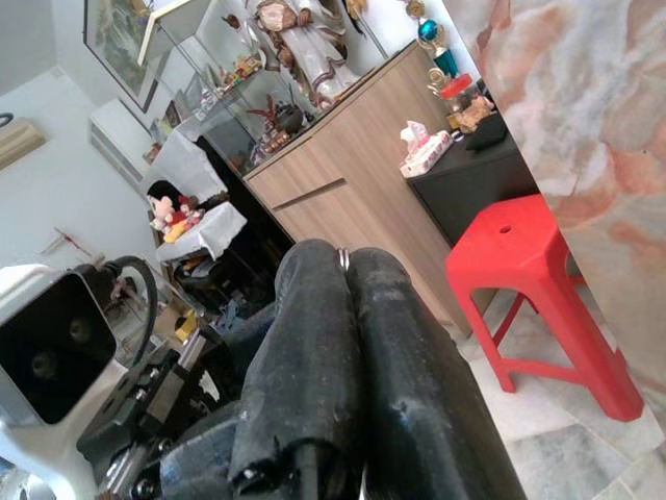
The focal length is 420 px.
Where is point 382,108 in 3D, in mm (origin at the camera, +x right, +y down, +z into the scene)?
(132, -353, 1078)

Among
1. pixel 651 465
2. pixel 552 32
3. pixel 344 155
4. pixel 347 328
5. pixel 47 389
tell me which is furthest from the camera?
pixel 344 155

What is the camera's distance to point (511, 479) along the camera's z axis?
6.0 cm

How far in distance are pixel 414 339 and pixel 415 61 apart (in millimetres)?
1179

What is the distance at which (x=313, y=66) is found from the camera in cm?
130.9

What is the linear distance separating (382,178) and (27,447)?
98.8cm

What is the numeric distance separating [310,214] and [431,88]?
19.65 inches

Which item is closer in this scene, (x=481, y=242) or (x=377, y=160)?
(x=481, y=242)

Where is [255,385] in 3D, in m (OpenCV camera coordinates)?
(-0.011, 0.020, 0.061)

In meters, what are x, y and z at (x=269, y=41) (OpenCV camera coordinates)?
(-0.206, -0.683, 1.396)

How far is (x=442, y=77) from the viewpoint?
3.485 ft

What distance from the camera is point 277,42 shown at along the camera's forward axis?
1.368 metres

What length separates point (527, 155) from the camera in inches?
12.60

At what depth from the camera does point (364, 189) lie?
41.69 inches

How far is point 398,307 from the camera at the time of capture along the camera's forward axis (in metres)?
0.069

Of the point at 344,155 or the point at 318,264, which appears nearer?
the point at 318,264

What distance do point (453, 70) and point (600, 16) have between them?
0.919 meters

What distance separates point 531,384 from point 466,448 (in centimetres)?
107.9

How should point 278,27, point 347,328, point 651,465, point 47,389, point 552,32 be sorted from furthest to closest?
point 278,27
point 651,465
point 552,32
point 47,389
point 347,328

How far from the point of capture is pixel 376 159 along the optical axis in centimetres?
106.9

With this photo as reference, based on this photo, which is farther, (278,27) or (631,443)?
(278,27)

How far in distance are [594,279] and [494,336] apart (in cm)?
62.9

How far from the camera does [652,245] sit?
0.294m
